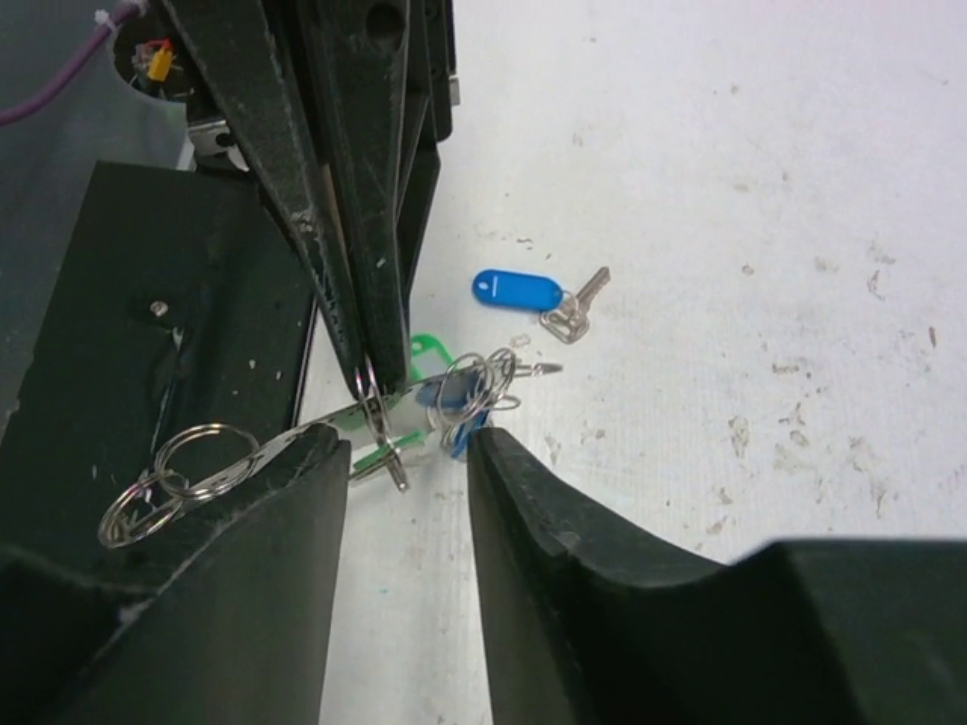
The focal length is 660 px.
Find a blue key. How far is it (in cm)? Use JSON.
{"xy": [514, 290], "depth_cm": 35.7}
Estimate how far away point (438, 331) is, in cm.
34.9
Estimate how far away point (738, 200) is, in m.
0.396
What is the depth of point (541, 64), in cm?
42.6
